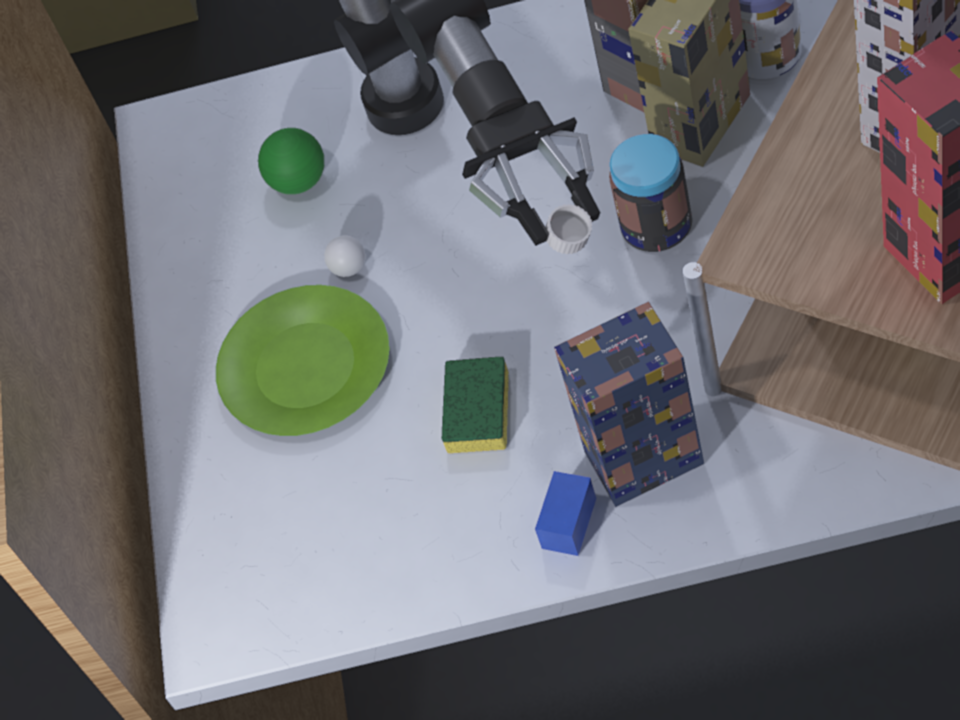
Looking at this photo, what's the depth of the box at pixel 690,71?
Options: 0.62 m | 0.36 m | 1.07 m | 1.84 m
1.84 m
I need to know if pixel 917,423 is closer than 3 m to the camera.
Options: Yes | No
Yes
From this vantage point, how far off is the sponge at pixel 475,405?
Options: 3.98 m | 1.82 m | 0.84 m | 8.68 m
1.82 m
Determine whether the block at pixel 565,513 is located at a distance greater than 0.9 m from the camera.
Options: Yes | No
Yes
